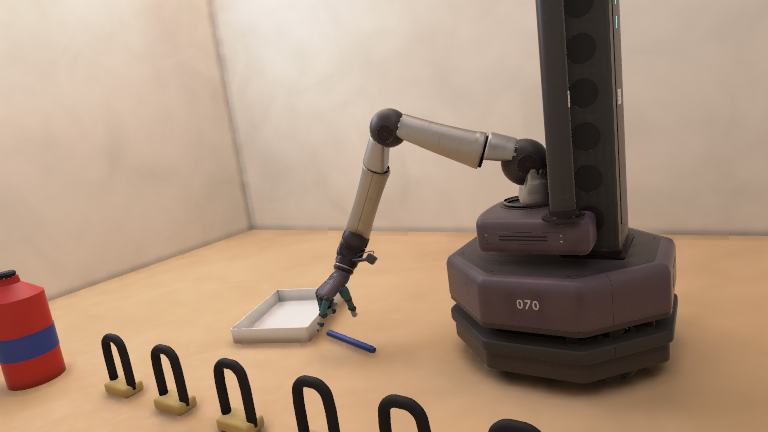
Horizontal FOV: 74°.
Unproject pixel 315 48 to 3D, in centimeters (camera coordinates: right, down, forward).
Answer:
(-37.2, -91.1, 275.7)

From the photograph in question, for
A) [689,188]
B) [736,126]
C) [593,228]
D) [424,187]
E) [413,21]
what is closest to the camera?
[593,228]

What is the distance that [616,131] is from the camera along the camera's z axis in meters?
1.085

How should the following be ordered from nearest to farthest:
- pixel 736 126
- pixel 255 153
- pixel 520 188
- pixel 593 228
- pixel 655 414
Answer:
1. pixel 655 414
2. pixel 593 228
3. pixel 520 188
4. pixel 736 126
5. pixel 255 153

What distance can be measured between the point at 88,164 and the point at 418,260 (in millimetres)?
1673

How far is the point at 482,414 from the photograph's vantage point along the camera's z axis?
1051mm

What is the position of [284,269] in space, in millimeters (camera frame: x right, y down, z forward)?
(-455, 245, 2318)

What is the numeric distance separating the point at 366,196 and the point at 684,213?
1.411 metres

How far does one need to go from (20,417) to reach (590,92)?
158.4 cm

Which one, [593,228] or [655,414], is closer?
[655,414]

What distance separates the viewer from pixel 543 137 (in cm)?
223.7

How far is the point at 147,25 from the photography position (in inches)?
107.66

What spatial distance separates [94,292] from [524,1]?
2328 mm

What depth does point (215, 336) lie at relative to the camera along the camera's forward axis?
64.96 inches

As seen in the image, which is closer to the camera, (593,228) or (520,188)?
(593,228)

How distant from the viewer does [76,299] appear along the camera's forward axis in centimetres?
228.7

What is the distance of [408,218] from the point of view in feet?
8.871

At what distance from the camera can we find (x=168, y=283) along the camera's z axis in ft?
7.694

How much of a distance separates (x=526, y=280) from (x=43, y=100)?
231.8cm

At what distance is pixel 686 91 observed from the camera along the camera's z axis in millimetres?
1921

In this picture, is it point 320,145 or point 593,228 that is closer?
point 593,228

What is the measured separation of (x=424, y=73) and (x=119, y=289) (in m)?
1.763

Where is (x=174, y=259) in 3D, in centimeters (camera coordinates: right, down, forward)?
(-116.0, 24.1, 280.7)
